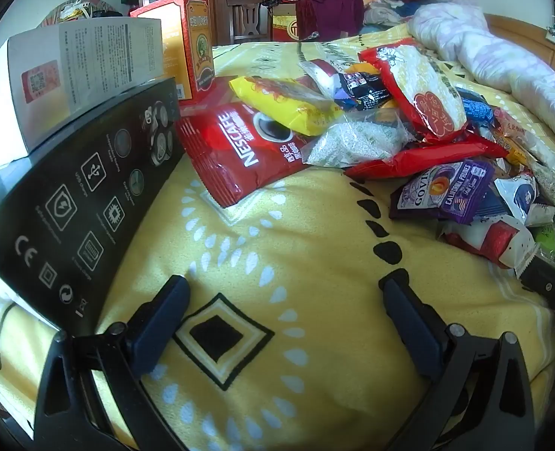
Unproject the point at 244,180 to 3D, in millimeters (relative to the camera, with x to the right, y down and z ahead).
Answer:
(-20, -27, 138)

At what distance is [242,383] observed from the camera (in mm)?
72

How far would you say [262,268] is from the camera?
10.6 cm

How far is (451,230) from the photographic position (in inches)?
4.43

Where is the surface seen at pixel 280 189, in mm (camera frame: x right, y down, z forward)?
(2, -22, 143)

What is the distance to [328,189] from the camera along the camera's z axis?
5.65 inches

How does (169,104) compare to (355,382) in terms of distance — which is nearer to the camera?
(355,382)

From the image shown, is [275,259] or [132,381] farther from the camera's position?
[275,259]

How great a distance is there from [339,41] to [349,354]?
1.29 metres

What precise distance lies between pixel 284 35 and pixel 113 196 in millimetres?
1628

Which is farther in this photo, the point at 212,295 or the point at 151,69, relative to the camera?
the point at 151,69

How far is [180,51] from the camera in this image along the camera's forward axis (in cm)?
18.1

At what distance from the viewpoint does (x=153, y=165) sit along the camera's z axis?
0.14 metres

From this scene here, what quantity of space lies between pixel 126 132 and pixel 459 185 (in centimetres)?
19.4

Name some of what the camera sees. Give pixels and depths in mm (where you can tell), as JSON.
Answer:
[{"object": "red Nescafe pouch", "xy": [240, 147], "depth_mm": 142}, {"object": "yellow bedspread", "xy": [286, 278], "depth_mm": 102}, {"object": "white box", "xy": [72, 72]}, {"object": "black box", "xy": [79, 204]}]

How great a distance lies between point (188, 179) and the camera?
0.506 feet

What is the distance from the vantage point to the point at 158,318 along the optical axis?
2.92 inches

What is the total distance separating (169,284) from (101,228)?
4.9 cm
